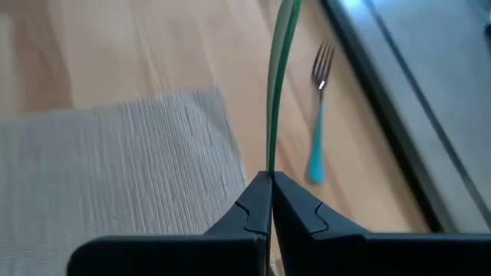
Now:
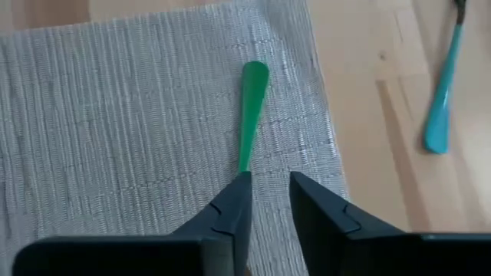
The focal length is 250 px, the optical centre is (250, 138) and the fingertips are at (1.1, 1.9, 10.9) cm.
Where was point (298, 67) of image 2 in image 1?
[219, 132]
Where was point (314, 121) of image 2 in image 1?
[232, 167]
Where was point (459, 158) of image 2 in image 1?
[335, 184]
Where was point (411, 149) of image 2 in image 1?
[303, 181]
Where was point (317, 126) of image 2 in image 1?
[234, 171]
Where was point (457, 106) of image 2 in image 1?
[328, 151]
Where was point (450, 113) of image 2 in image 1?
[325, 156]
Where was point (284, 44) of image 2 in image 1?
[209, 117]
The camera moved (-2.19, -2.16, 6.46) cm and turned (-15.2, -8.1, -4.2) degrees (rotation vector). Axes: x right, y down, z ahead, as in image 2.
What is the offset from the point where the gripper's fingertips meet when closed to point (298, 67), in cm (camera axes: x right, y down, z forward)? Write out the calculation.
Same point in image 1: (219, 132)
Lens distortion: small
With the camera's turn undone = (219, 132) rotated by (15.2, 8.1, 4.2) degrees = (257, 63)
Shift in x = 257 - 298 = -41 px
Pixels from centre = 257 - 250 = 7 px
Depth = (focal length * move right - pixels from centre * move ahead) / shift = (250 * (-2.19) - 7 * 6.46) / (-41) = (-547.5 - 45.22) / (-41) = -592.72 / (-41) = 14.5 cm
Right of the camera = (x - centre x) * depth / focal length = (298 - 250) * 14.5 / 250 = 2.8 cm
Down from the camera = (y - centre y) * depth / focal length = (67 - 138) * 14.5 / 250 = -4.1 cm
From the fingertips = (right, down, depth) - fingertips = (2.8, -4.1, 14.5) - (1.1, 1.9, 10.9) = (1.7, -6.0, 3.6) cm
Is that point where the fingertips would close? no
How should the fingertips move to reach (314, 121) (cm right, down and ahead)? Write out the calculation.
Same point in image 1: (232, 167)
Lens distortion: small
With the camera's turn undone = (232, 167) rotated by (15.2, 8.1, 4.2) degrees = (268, 100)
Shift in x = 268 - 314 = -46 px
Pixels from centre = 268 - 250 = 18 px
Depth = (focal length * move right - pixels from centre * move ahead) / shift = (250 * (-2.19) - 18 * 6.46) / (-46) = (-547.5 - 116.28) / (-46) = -663.78 / (-46) = 14.4 cm
Right of the camera = (x - centre x) * depth / focal length = (314 - 250) * 14.4 / 250 = 3.7 cm
Down from the camera = (y - centre y) * depth / focal length = (121 - 138) * 14.4 / 250 = -1.0 cm
From the fingertips = (right, down, depth) - fingertips = (3.7, -1.0, 14.4) - (1.1, 1.9, 10.9) = (2.6, -2.9, 3.5) cm
Is that point where the fingertips would close? no
